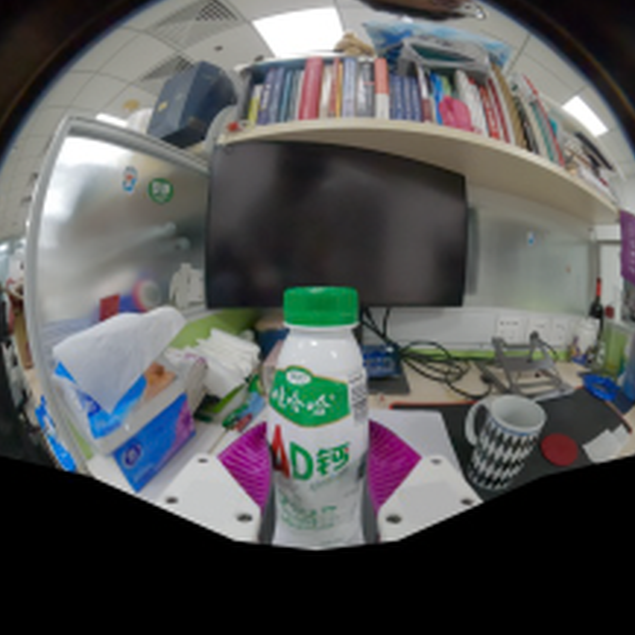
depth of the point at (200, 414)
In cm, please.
33.9 cm.
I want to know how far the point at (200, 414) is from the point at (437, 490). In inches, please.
14.2 in.
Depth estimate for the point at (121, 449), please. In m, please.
0.154 m.
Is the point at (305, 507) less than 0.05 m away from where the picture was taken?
No.
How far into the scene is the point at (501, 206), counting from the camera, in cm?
51.2 cm.
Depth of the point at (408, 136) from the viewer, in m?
0.348 m.
